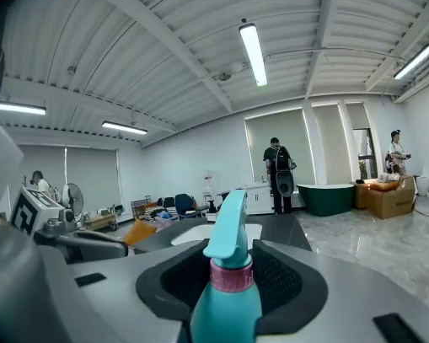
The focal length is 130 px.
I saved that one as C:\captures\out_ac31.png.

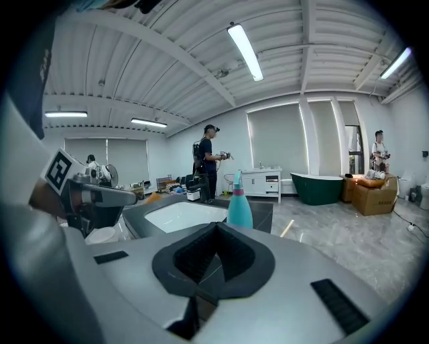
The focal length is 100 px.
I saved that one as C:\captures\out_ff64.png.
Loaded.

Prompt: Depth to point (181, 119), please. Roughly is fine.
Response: about 3.4 m

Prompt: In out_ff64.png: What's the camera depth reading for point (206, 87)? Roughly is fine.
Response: about 2.1 m

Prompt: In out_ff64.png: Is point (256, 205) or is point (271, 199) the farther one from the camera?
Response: point (271, 199)

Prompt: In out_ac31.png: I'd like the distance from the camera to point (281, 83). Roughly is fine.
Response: about 2.3 m

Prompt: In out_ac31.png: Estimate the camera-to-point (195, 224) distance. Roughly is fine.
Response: about 0.8 m

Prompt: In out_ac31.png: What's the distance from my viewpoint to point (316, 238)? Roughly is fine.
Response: about 1.3 m

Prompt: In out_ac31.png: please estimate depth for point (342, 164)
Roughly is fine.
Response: about 2.2 m

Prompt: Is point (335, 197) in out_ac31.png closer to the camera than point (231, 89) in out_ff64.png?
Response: yes

